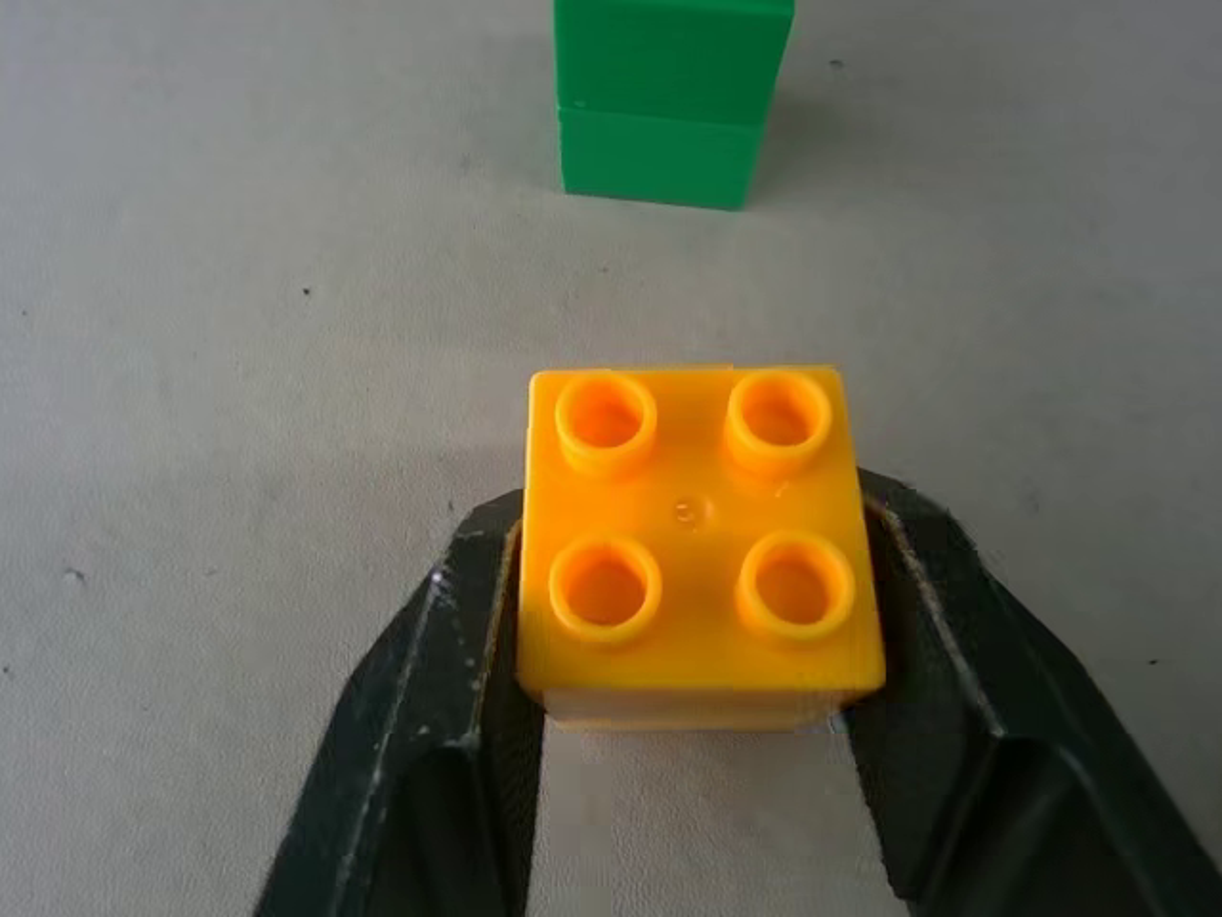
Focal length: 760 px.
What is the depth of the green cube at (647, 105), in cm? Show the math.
Physical size ≈ 3.2 cm
Opposite edges: (558, 105), (770, 105)
Size in the image = 770 - 558 = 212 px
Distance from the camera = focal length × physical size / size in the image = 760 × 3.2 / 212 = 11.5 cm
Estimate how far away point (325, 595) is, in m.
0.108
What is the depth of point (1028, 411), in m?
0.114
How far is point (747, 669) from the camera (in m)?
0.069
